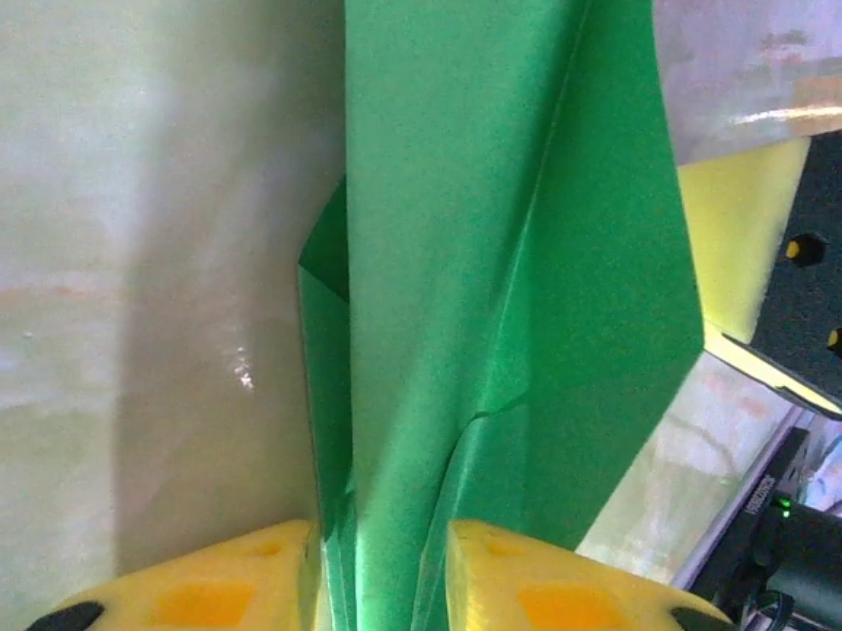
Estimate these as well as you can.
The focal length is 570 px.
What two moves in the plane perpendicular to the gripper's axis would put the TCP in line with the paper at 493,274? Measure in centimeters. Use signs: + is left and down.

[-1.9, -3.2]

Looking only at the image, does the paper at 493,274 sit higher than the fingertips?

yes

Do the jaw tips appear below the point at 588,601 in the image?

no

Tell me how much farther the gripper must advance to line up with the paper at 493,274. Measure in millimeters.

25

